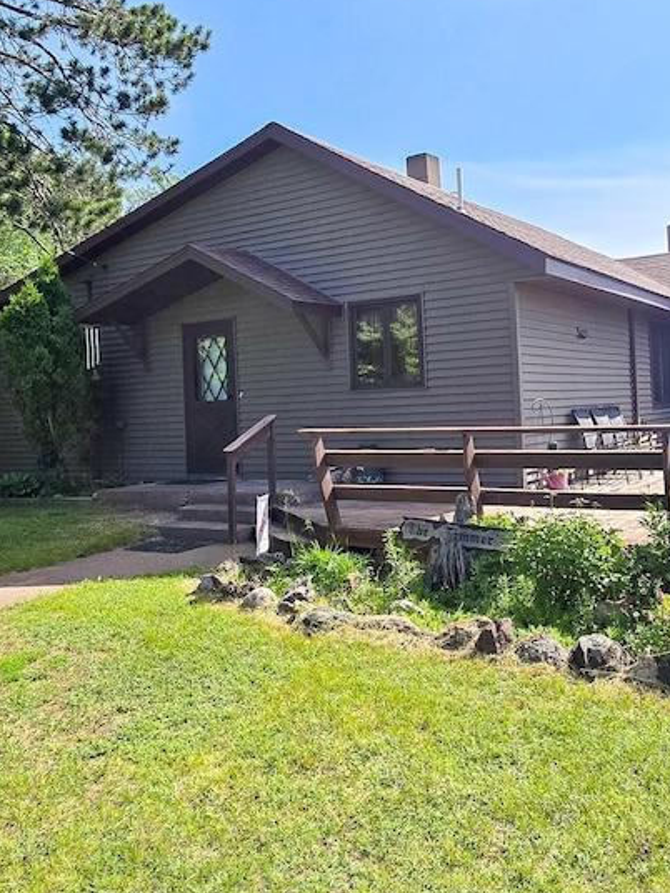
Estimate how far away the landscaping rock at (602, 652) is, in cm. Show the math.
Edges: (568, 659), (629, 659)
Real size ≈ 32.9 cm
Size in the image = 629 - 568 = 61 px
Focal length ≈ 760 px
Distance from the camera = focal length × real size / size in the image = 760 × 32.9 / 61 = 409.9 cm
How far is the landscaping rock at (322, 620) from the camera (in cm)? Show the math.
Edges: (297, 623), (353, 615)
Real size ≈ 36.9 cm
Size in the image = √((353 - 297)² + (623 - 615)²) = 57 px
Distance from the camera = focal length × real size / size in the image = 760 × 36.9 / 57 = 492.0 cm
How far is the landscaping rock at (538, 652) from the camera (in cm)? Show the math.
Edges: (515, 646), (568, 654)
Real size ≈ 30.1 cm
Size in the image = √((568 - 515)² + (654 - 646)²) = 54 px
Distance from the camera = focal length × real size / size in the image = 760 × 30.1 / 54 = 423.6 cm
